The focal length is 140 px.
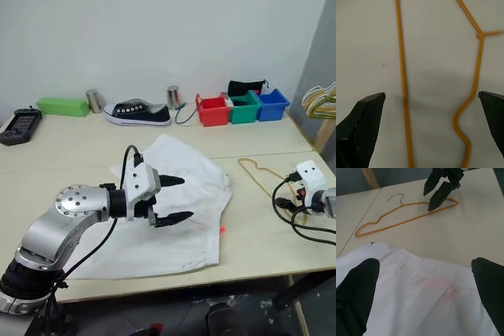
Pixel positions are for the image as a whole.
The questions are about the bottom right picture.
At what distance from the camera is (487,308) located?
82 mm

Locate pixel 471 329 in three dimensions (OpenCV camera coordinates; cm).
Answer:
(5.7, 8.5, 15.1)

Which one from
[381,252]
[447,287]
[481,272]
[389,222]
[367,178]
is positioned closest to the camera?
[481,272]

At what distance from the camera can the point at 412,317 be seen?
0.562 ft

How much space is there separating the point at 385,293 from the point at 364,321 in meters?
0.13

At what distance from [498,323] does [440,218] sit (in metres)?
0.27

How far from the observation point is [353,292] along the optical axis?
6.2 cm

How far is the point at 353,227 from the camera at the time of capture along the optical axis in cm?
39.7

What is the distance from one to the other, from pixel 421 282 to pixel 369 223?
0.886 feet

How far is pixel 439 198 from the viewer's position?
30.1 cm

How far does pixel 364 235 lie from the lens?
0.36 metres

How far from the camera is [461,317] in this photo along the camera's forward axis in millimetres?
162

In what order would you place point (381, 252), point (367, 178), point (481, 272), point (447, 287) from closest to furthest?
point (481, 272) < point (447, 287) < point (381, 252) < point (367, 178)

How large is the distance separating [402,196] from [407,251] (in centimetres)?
25.7

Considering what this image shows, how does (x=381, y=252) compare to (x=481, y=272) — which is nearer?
(x=481, y=272)

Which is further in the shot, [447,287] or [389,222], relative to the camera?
[389,222]

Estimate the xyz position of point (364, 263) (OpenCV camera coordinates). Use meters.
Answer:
(-0.036, 0.007, 0.087)

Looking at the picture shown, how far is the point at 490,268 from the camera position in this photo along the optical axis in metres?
0.08

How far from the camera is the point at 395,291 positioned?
19.6 cm

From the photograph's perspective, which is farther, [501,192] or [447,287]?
[501,192]

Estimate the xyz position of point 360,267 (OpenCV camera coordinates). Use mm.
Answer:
(-34, 9, 79)

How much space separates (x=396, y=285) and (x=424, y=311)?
5.6 cm

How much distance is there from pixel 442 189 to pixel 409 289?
0.22m
